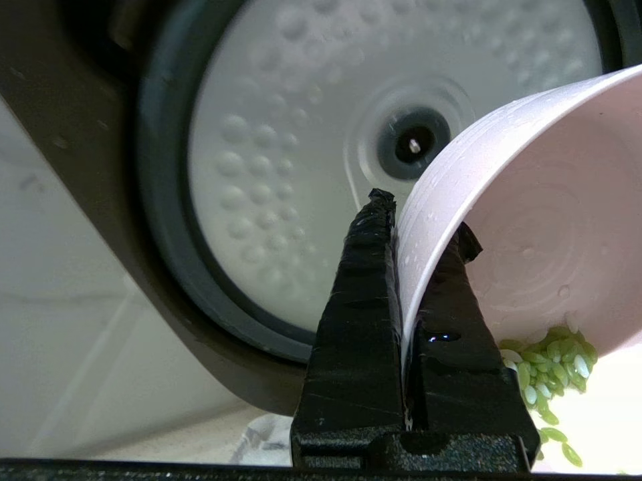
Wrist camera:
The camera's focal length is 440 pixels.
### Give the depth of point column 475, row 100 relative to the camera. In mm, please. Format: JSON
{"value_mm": 196}

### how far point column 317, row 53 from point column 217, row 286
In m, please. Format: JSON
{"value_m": 0.112}

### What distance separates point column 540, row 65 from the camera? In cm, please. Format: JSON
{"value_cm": 18.9}

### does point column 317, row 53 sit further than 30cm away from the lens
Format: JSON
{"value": false}

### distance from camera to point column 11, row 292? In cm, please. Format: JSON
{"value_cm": 45.0}

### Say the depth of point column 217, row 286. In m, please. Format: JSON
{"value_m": 0.209}

